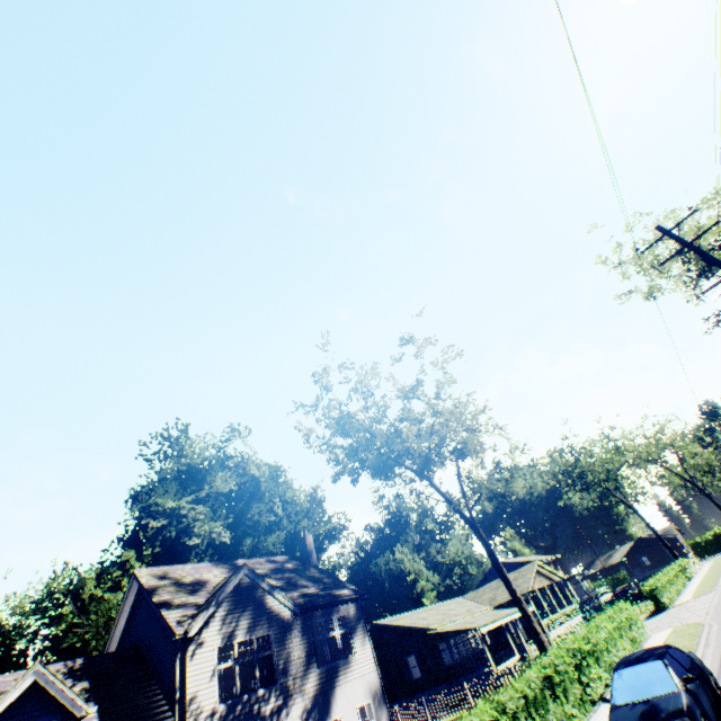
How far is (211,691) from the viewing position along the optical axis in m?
14.2

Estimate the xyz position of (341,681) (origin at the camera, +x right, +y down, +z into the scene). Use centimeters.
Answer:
(-92, 1584, 1781)

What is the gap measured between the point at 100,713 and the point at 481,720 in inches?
547

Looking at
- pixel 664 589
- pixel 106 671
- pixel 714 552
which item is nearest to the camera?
pixel 106 671

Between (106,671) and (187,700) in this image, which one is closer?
(187,700)

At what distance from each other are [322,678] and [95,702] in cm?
930

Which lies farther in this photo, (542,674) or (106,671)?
(106,671)

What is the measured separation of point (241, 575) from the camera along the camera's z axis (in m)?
17.4

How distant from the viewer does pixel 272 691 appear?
15.6 m

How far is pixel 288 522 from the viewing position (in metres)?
55.9

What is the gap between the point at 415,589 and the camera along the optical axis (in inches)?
2315

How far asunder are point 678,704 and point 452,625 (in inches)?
1060

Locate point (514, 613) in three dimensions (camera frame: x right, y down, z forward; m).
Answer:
(13.20, 21.72, 30.95)

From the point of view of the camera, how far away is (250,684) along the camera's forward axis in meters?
15.6

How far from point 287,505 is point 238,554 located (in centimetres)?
918

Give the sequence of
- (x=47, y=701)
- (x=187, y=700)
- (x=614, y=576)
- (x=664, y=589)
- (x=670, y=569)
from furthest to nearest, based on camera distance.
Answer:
(x=614, y=576)
(x=670, y=569)
(x=664, y=589)
(x=187, y=700)
(x=47, y=701)

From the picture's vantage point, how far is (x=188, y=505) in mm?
39844

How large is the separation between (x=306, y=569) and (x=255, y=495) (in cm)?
2985

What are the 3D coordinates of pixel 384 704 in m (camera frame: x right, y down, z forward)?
(1.24, 17.62, 18.45)

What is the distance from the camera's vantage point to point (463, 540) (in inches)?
2613

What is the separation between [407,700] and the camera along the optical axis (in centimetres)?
2959

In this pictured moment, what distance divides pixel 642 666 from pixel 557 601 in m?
56.5

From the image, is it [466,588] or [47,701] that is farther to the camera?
[466,588]
